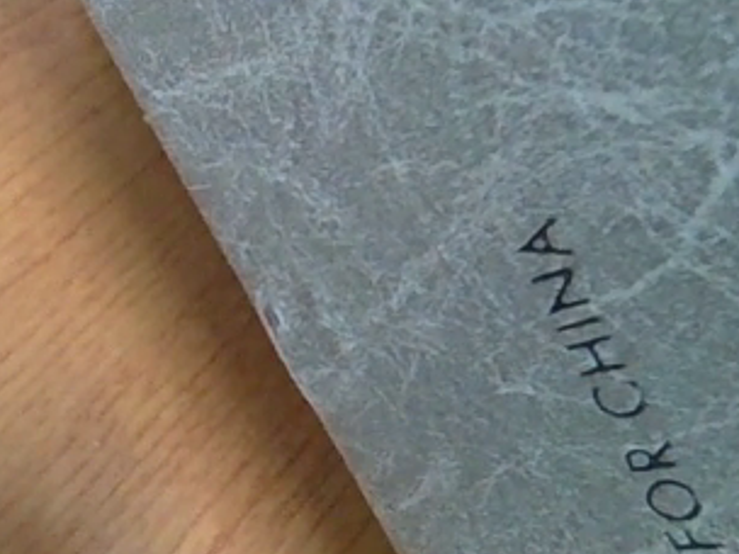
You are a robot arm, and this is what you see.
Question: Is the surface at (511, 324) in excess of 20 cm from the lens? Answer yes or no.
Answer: No.

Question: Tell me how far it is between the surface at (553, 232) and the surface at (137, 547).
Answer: About 6.1 cm.

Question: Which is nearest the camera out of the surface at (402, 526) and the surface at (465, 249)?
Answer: The surface at (465, 249).

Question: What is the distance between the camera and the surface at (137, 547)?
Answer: About 10.8 cm.

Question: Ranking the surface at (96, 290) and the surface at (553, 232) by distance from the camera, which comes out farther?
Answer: The surface at (96, 290).

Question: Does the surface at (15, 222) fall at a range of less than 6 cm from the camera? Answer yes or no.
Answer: No.

